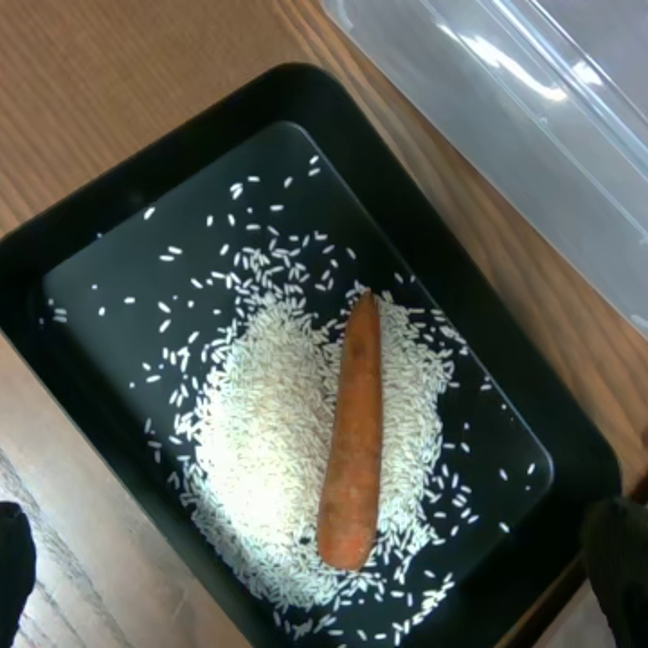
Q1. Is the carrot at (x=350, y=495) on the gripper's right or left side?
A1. right

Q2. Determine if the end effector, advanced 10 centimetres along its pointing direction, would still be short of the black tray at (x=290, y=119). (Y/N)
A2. Y.

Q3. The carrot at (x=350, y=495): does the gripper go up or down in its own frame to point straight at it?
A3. down

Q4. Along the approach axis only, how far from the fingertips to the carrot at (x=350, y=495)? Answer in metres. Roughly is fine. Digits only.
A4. 0.13

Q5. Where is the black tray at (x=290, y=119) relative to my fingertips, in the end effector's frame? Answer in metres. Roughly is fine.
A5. 0.01 to the left; 0.03 up; 0.25 forward

